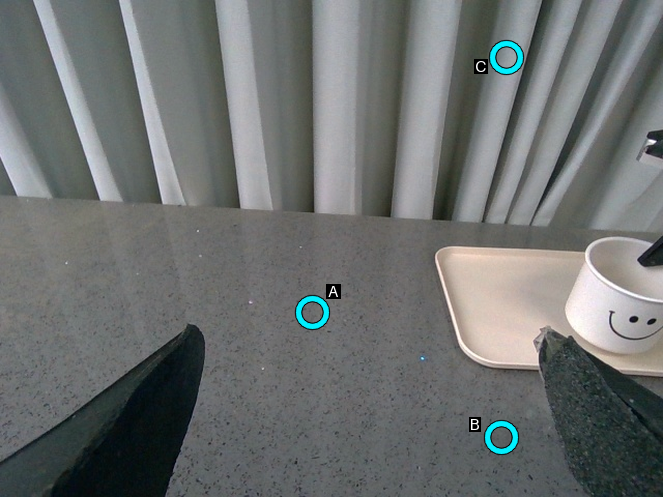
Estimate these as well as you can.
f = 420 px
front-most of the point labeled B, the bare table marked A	the point labeled B
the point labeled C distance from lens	531 millimetres
